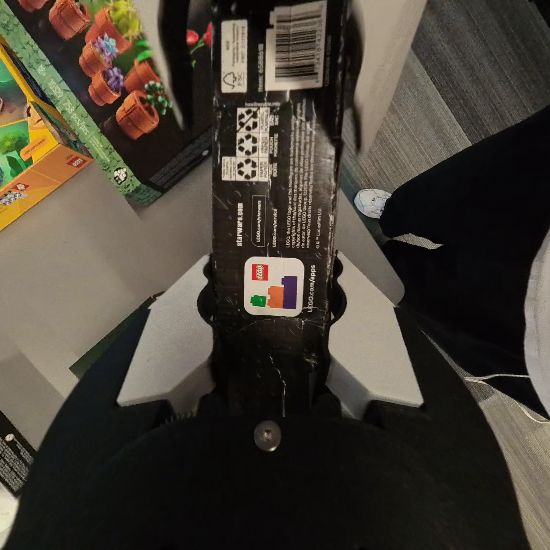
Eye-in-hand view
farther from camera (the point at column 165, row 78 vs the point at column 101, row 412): the point at column 165, row 78
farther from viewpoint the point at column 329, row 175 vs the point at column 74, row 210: the point at column 74, row 210
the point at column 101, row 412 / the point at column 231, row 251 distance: 3 inches
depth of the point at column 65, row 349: 16 inches
